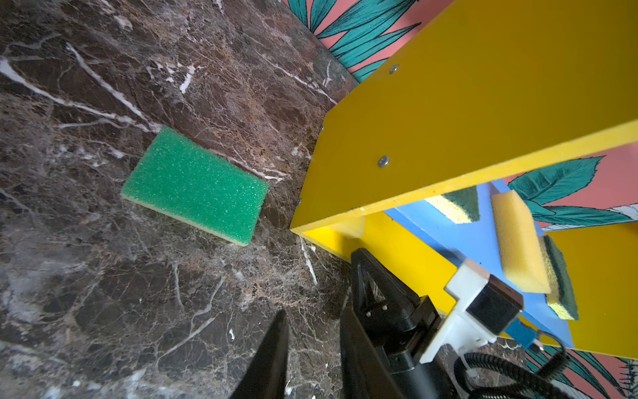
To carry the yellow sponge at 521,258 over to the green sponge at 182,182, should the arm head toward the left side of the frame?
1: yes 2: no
1
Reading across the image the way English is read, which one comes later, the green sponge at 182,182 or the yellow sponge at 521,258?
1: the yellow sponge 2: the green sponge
1
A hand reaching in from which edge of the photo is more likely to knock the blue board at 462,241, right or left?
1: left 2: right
2
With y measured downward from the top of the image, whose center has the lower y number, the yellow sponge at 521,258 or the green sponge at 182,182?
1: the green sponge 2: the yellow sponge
1
